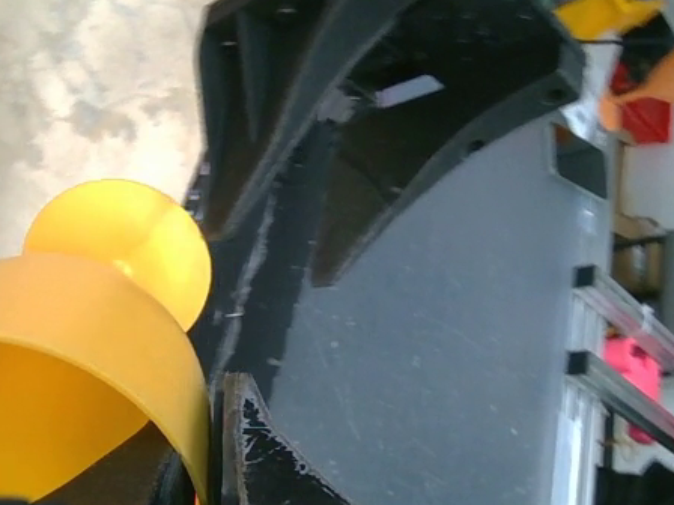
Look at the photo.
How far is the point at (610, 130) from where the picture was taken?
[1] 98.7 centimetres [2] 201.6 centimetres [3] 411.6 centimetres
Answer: [1]
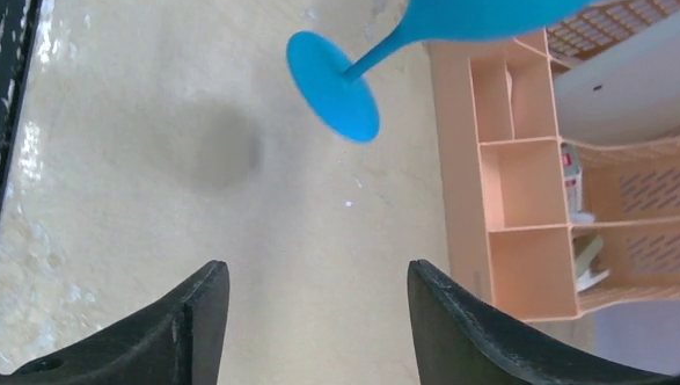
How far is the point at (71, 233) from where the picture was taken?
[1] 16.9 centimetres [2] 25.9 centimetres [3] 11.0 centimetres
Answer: [2]
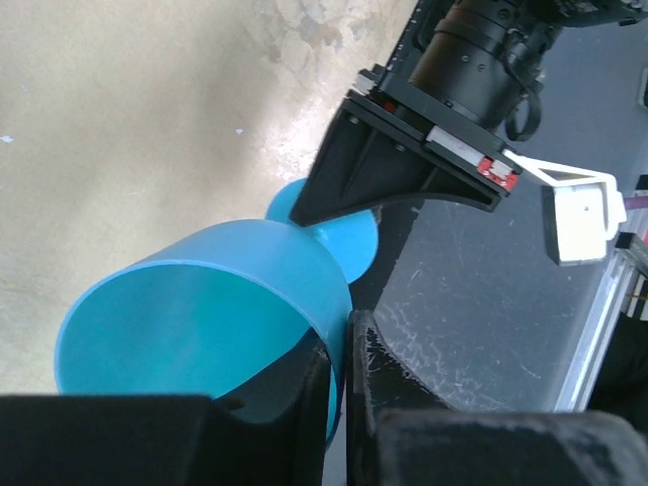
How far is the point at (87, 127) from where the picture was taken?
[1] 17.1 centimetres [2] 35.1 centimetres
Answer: [2]
